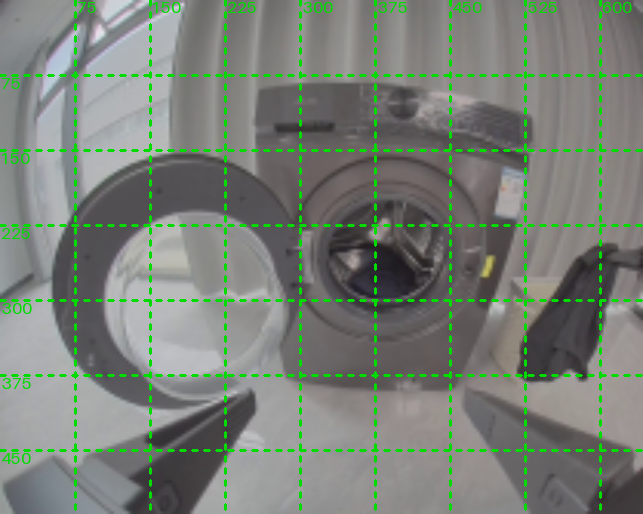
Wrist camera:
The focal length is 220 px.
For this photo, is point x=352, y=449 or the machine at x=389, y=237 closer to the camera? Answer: Closer: point x=352, y=449
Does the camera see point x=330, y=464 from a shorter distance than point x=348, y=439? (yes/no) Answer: yes
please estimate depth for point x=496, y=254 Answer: I'd say 42 centimeters.
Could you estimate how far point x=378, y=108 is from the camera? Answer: Somewhere near 37 centimeters.
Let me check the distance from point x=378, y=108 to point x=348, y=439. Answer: I get 80 centimeters.
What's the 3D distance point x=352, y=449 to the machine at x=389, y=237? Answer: My estimate is 68 centimeters.
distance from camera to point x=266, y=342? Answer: I'd say 36 centimeters.
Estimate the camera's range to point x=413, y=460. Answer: Depth: 40 centimeters.
